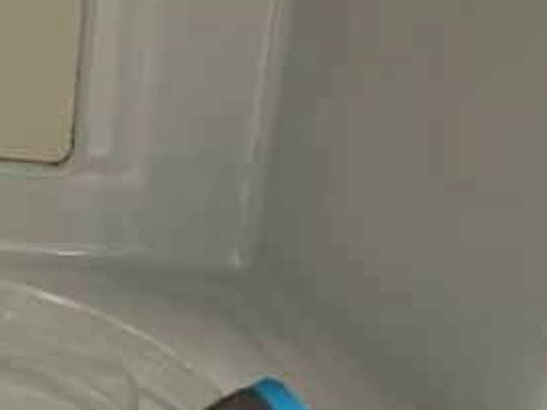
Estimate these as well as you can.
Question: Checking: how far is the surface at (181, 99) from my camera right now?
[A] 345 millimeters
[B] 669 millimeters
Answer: [A]

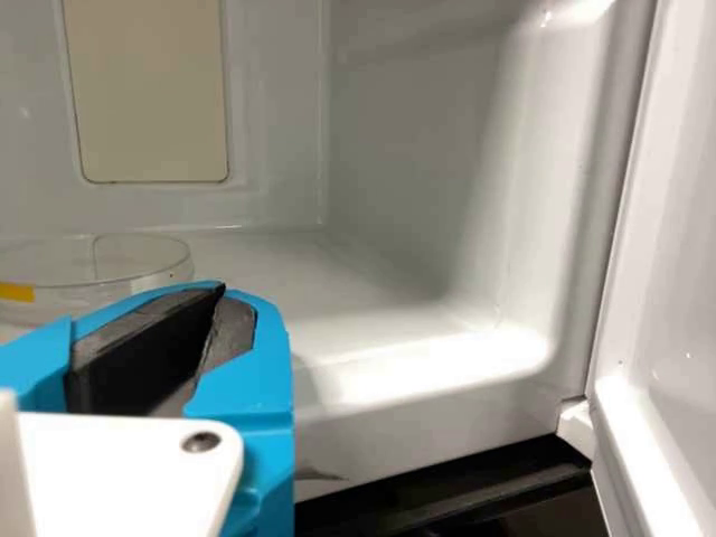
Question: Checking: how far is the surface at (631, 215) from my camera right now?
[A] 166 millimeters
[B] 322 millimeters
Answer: [A]

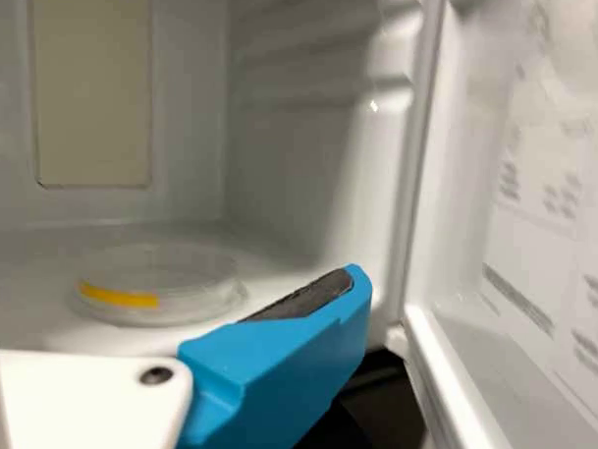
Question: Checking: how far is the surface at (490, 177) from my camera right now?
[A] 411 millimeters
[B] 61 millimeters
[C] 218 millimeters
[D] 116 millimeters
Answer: [C]

